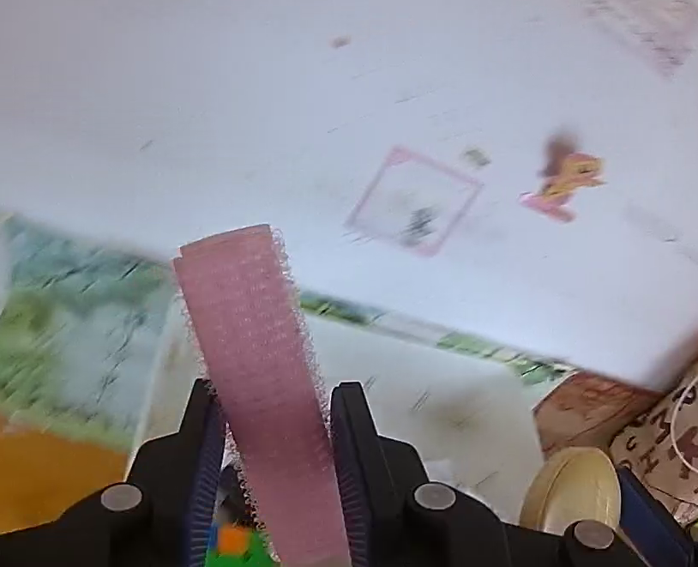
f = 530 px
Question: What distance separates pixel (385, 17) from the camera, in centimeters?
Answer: 27.4 cm

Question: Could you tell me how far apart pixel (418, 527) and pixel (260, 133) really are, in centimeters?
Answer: 28.4 cm

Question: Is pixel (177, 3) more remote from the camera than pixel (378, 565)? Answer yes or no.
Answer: yes

